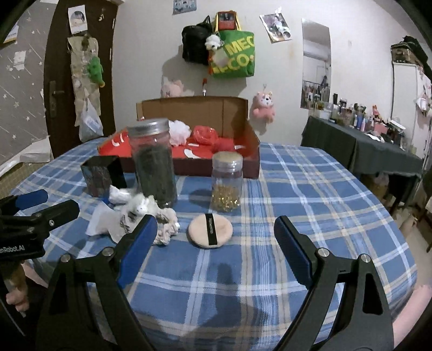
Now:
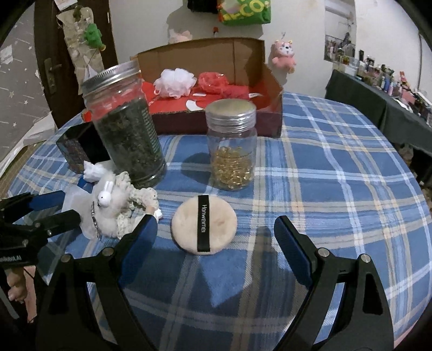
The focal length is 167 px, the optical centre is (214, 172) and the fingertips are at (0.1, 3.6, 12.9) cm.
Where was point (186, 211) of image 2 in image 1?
[198, 222]
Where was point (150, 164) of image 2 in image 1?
[168, 193]
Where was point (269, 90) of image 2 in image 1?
[250, 143]
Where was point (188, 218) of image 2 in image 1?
[200, 226]
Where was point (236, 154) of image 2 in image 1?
[229, 188]
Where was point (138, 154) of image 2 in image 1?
[161, 184]
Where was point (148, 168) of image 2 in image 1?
[167, 196]
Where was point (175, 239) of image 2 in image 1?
[191, 239]
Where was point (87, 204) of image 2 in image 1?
[115, 218]
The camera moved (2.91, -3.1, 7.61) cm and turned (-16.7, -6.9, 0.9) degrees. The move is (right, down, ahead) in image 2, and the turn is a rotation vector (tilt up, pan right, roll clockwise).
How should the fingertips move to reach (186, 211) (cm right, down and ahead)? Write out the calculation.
In image 1: (198, 222)
Lens distortion: small
Without the rotation = (198, 222) rotated by (16.7, 6.9, -0.9) degrees = (219, 172)
Parallax in y = 172 - 211 = -39 px
Pixels from centre = 172 - 172 = 0 px
Depth = (focal length * move down - pixels from centre * move ahead) / parallax = (167 * (-3.1) - 0 * 7.61) / (-39) = (-517.7 - 0) / (-39) = -517.7 / (-39) = 13.3 cm
Right of the camera = (x - centre x) * depth / focal length = (186 - 214) * 13.3 / 167 = -2.2 cm
Down from the camera = (y - centre y) * depth / focal length = (211 - 172) * 13.3 / 167 = 3.1 cm
Offset = (right, down, depth) - fingertips = (-2.2, 3.1, 13.3) - (0.1, 3.6, 12.9) = (-2.3, -0.5, 0.4) cm
Would closing now pinch that exact spot? maybe
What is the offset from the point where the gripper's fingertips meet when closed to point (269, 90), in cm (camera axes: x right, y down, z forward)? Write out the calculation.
In image 1: (250, 143)
Lens distortion: too large to triangulate
Estimated depth ~ 25.6 cm
Right of the camera ~ 9.7 cm
Down from the camera ~ -14.3 cm
Offset = (right, down, depth) - fingertips = (9.7, -14.3, 25.6) - (0.1, 3.6, 12.9) = (9.6, -17.9, 12.7) cm
Would closing now pinch that exact spot? no
